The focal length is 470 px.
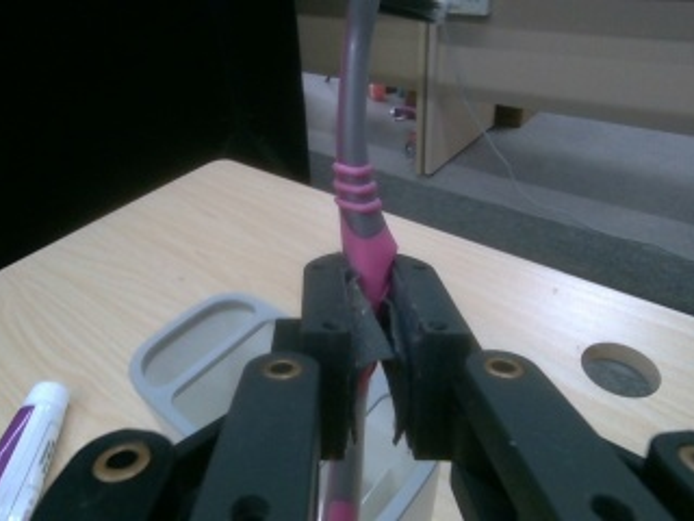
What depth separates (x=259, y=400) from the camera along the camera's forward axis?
62 mm

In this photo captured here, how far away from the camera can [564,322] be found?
38.5 centimetres

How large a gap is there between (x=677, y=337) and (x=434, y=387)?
0.375 m

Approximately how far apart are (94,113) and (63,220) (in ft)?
0.770

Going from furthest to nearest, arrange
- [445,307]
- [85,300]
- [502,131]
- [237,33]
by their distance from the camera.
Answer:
[502,131] → [237,33] → [85,300] → [445,307]

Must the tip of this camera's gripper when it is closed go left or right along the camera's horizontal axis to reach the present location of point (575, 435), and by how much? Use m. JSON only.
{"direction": "right", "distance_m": 0.025}

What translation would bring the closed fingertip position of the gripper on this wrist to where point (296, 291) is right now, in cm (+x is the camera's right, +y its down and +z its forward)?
(-4.9, 2.2, 31.7)

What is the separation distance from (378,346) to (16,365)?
0.413 metres

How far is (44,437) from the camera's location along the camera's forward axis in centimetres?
30.1

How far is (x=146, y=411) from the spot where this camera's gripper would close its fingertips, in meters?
0.291

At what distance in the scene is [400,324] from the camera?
8.7cm

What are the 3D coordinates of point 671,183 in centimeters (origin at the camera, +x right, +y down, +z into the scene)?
(112.9, -26.9, 170.2)

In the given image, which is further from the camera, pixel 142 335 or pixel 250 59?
pixel 250 59

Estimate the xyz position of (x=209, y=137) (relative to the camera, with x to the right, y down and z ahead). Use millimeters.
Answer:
(-363, -322, 1220)

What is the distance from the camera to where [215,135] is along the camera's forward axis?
48.69 inches

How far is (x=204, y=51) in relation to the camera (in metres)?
1.121

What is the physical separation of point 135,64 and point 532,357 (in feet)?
3.275

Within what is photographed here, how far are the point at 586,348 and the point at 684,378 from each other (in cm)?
6.1

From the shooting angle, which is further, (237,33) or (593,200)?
(593,200)

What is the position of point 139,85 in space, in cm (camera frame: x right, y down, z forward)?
(-45.9, -38.7, 101.5)

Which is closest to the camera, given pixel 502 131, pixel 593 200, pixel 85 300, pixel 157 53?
pixel 85 300

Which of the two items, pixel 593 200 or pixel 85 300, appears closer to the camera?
pixel 85 300

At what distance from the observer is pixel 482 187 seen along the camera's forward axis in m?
1.762

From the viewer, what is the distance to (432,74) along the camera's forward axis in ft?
5.403

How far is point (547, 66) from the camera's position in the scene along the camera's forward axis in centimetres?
141.8

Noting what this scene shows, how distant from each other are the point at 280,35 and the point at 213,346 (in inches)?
49.06

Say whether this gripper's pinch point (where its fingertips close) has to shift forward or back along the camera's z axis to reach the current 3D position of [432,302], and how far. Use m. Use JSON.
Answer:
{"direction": "back", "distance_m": 0.030}
